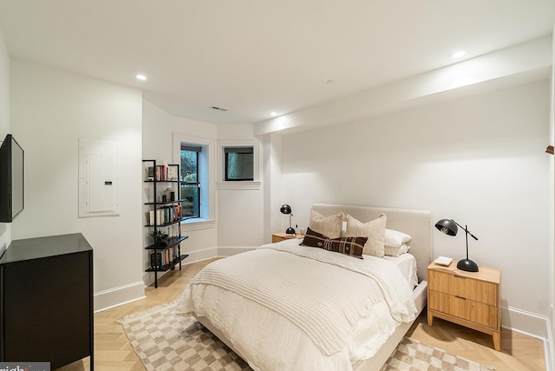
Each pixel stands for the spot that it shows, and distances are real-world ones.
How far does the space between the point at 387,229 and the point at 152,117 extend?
3.67 meters

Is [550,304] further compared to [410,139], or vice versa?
[410,139]

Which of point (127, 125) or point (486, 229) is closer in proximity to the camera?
point (486, 229)

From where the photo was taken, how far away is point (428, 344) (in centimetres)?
220

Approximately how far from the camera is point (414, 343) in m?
2.21

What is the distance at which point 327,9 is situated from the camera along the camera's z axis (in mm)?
1694

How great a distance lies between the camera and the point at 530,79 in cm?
225

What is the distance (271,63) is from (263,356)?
8.15ft

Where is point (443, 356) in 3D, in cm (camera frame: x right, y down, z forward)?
(139, 143, 202)

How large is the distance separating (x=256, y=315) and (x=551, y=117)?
2801mm

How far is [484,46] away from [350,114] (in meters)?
1.44

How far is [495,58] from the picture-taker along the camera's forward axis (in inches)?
87.0

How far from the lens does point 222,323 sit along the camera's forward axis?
1.90 m

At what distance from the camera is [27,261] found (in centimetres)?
163

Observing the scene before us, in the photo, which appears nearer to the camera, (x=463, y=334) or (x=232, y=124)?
(x=463, y=334)

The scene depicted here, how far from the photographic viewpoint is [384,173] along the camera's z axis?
3338 mm

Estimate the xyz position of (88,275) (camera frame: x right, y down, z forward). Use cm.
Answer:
(-144, 69, 185)

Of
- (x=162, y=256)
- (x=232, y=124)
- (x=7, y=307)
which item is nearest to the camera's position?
(x=7, y=307)

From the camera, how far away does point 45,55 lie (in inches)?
89.8

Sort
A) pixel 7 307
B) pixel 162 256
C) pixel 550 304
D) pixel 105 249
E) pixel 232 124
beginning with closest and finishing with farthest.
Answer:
pixel 7 307 → pixel 550 304 → pixel 105 249 → pixel 162 256 → pixel 232 124

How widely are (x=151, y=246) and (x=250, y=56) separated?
111 inches

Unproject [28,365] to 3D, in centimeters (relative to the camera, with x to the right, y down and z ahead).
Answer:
(-169, 122, 163)

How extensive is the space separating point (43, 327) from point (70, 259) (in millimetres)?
472
